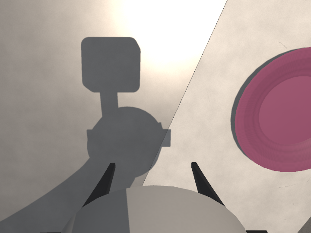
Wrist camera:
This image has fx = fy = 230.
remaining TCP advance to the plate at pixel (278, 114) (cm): 17.1
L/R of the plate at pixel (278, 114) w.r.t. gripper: right
